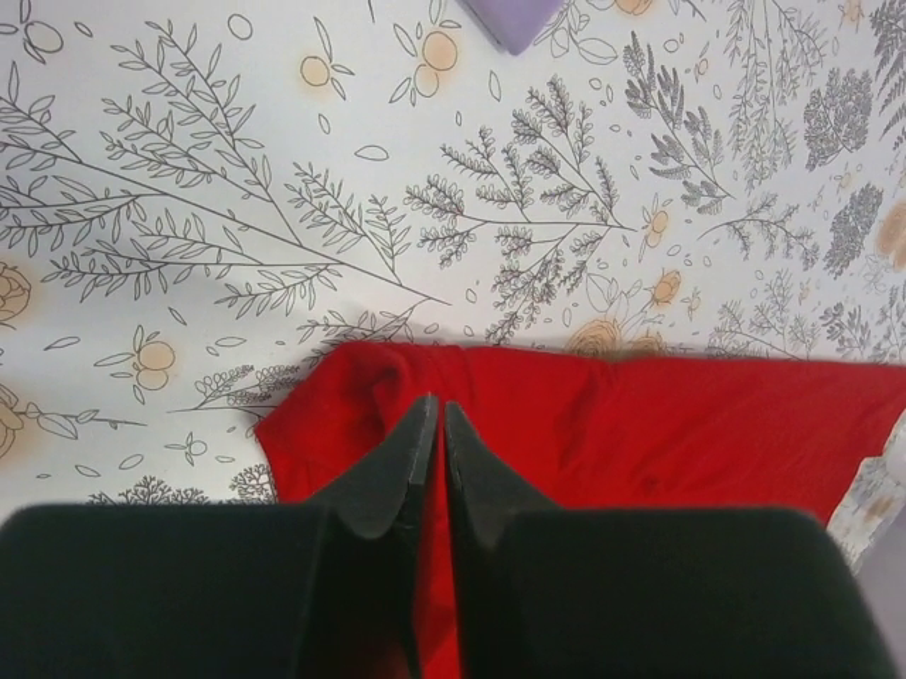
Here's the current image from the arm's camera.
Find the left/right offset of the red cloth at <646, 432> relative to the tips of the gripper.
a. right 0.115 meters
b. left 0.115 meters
a
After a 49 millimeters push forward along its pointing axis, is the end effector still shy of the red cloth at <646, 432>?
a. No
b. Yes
b
